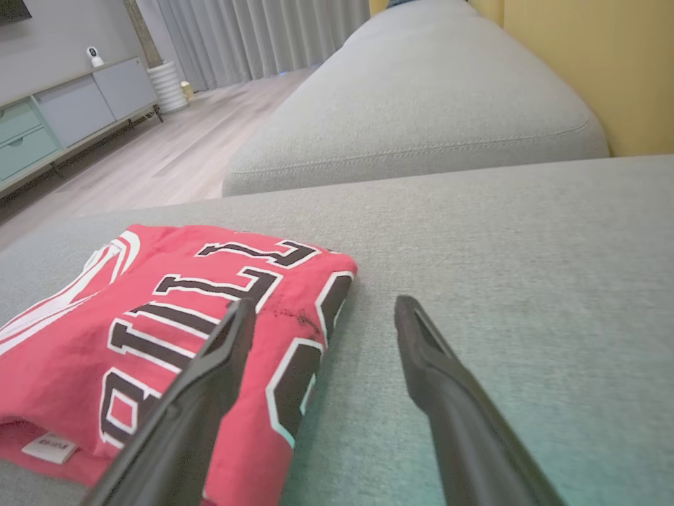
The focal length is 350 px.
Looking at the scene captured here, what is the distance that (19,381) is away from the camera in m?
0.129

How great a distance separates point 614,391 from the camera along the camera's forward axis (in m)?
0.122

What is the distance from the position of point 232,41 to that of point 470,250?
4.004 m

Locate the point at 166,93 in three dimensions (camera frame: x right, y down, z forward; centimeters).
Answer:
(-150.0, -139.7, 305.9)

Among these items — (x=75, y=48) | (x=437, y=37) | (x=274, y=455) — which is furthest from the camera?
(x=75, y=48)

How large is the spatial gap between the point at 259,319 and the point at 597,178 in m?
0.254

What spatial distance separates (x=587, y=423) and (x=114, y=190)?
2.050 m

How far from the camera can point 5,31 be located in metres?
2.050

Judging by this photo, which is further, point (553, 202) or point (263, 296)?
point (553, 202)

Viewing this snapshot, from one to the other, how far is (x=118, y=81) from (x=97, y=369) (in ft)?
9.972

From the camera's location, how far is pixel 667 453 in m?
0.104

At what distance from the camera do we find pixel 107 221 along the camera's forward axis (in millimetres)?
394

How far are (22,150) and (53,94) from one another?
0.408 meters

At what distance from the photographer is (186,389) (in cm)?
7.4

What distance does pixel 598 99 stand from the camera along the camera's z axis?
513 millimetres

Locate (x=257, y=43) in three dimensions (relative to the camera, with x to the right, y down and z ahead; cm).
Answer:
(-77.1, -200.9, 342.5)

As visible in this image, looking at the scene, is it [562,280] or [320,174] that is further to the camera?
[320,174]

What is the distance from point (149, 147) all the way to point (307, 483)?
102.75 inches

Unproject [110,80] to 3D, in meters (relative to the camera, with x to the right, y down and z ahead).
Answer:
(-1.582, -1.205, 2.396)

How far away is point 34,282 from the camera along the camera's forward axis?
0.296 meters

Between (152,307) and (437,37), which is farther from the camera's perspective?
(437,37)

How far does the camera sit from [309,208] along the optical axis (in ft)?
0.973

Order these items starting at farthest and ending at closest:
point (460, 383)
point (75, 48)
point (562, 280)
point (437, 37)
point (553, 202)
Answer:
point (75, 48) → point (437, 37) → point (553, 202) → point (562, 280) → point (460, 383)
